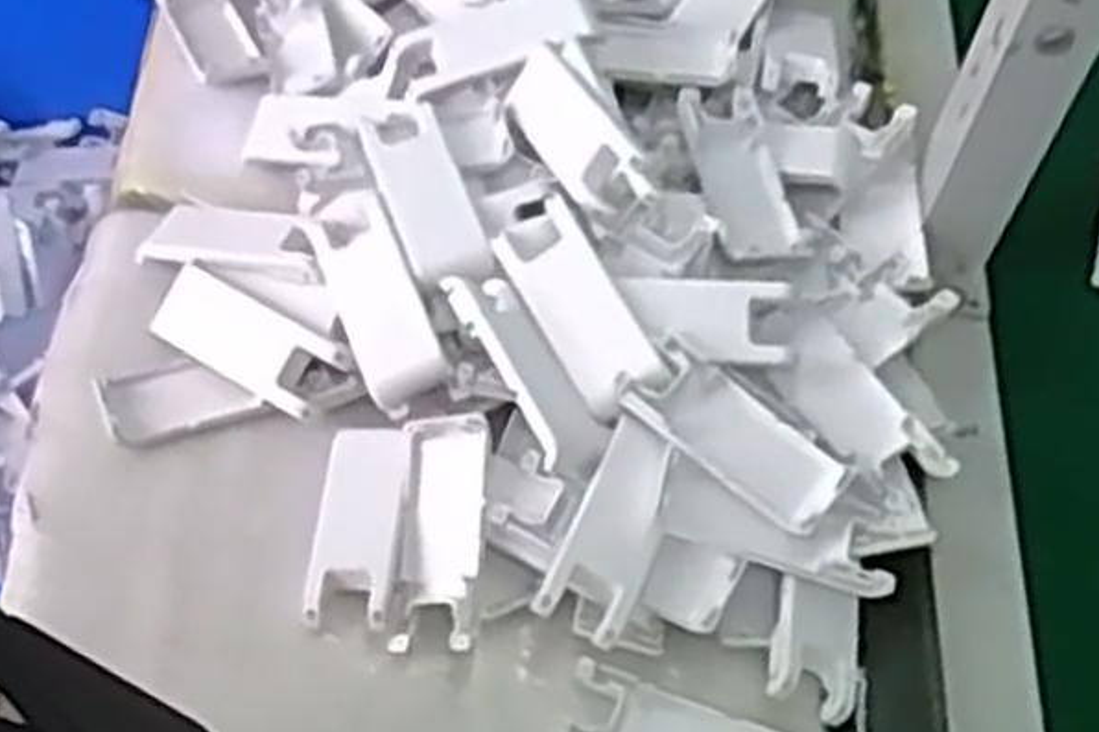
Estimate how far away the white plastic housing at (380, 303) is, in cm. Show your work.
Opposite edges: (336, 195), (418, 401)
Real size ≈ 10.4 cm
Apparent size = √((418 - 336)² + (401 - 195)²) = 222 px
Focal length ≈ 1450 px
Depth = focal length × real size / apparent size = 1450 × 10.4 / 222 = 67.9 cm
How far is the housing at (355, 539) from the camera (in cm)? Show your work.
Opposite edges: (344, 427), (315, 628)
Real size ≈ 9.0 cm
Apparent size = √((344 - 315)² + (628 - 427)²) = 203 px
Depth = focal length × real size / apparent size = 1450 × 9.0 / 203 = 64.3 cm
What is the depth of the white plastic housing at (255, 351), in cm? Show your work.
Opposite edges: (167, 291), (355, 401)
Real size ≈ 10.4 cm
Apparent size = √((355 - 167)² + (401 - 291)²) = 218 px
Depth = focal length × real size / apparent size = 1450 × 10.4 / 218 = 69.2 cm
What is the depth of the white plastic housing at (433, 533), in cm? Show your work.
Opposite edges: (467, 414), (451, 651)
Real size ≈ 10.4 cm
Apparent size = √((467 - 451)² + (651 - 414)²) = 238 px
Depth = focal length × real size / apparent size = 1450 × 10.4 / 238 = 63.4 cm
